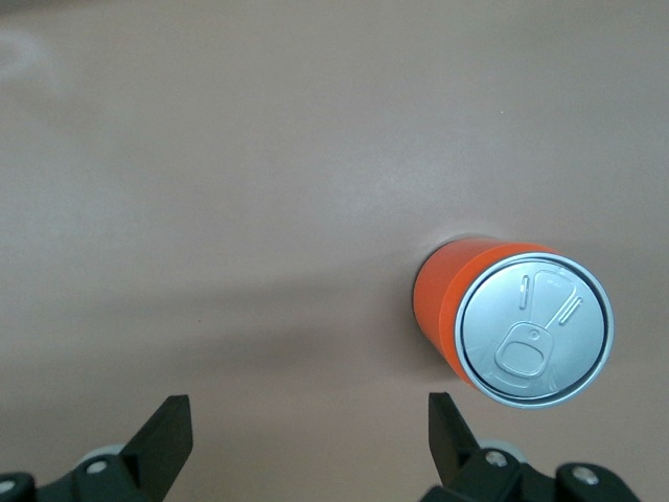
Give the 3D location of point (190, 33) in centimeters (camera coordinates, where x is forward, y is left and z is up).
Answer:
(60.6, 22.1, 33.0)

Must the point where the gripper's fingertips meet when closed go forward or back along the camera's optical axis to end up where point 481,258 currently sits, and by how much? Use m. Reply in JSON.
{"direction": "forward", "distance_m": 0.283}

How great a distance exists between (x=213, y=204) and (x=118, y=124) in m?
0.191

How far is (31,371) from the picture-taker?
65.3 centimetres

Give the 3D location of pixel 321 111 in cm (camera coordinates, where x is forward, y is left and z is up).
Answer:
(61.0, 2.4, 21.3)

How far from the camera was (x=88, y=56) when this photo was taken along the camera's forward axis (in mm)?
612

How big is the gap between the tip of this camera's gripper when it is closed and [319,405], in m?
0.516

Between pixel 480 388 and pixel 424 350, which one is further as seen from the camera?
pixel 424 350

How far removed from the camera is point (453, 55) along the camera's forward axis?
0.600 metres

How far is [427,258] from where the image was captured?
0.623 m

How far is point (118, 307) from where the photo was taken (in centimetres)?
64.1

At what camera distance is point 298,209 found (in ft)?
2.041

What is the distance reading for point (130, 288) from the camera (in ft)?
2.095

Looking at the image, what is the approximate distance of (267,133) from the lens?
2.016 feet

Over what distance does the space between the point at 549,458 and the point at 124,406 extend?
0.691 metres

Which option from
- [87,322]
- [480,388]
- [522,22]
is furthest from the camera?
[87,322]

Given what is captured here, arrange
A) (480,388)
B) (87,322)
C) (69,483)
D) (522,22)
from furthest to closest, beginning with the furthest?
(87,322) → (522,22) → (480,388) → (69,483)

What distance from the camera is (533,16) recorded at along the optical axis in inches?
23.33

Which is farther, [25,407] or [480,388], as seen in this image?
[25,407]

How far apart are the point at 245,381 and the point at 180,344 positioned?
4.68 inches

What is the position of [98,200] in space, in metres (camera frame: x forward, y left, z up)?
(0.629, 0.373, 0.082)

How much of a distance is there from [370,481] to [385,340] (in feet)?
0.775

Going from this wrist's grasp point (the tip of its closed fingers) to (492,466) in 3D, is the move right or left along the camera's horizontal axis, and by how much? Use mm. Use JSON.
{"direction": "right", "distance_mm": 50}

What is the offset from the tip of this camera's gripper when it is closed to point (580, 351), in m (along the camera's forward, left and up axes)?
(0.262, -0.269, -0.046)

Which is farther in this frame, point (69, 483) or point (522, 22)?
point (522, 22)

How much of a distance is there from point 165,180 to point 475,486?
63.0 centimetres

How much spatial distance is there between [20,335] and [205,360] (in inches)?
12.01
